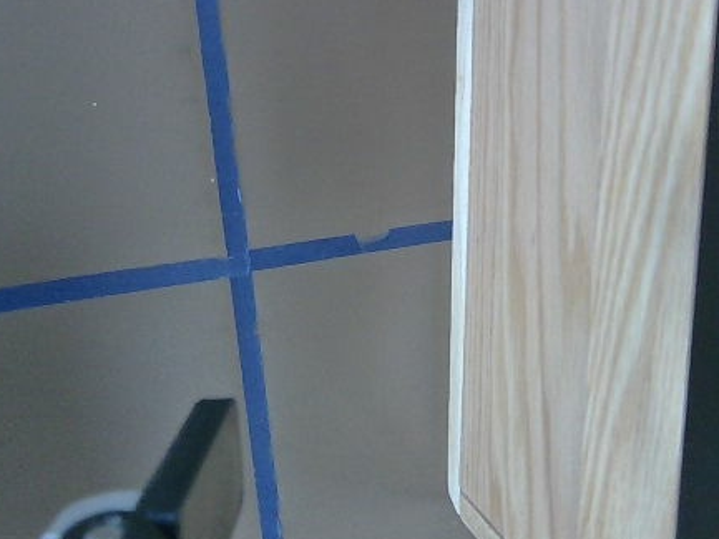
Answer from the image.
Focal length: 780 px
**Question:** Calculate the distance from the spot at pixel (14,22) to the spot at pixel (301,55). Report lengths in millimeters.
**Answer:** Roughly 110 millimeters in a straight line.

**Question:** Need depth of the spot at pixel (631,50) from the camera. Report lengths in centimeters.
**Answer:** The depth is 21.1 centimeters.

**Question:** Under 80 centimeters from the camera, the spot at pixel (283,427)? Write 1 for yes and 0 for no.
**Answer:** 1

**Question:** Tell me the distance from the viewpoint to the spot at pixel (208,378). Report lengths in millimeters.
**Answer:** The depth is 351 millimeters.

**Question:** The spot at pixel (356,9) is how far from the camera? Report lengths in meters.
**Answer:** 0.333 meters or so.

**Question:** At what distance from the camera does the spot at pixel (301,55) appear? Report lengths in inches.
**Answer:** 13.0 inches, roughly.

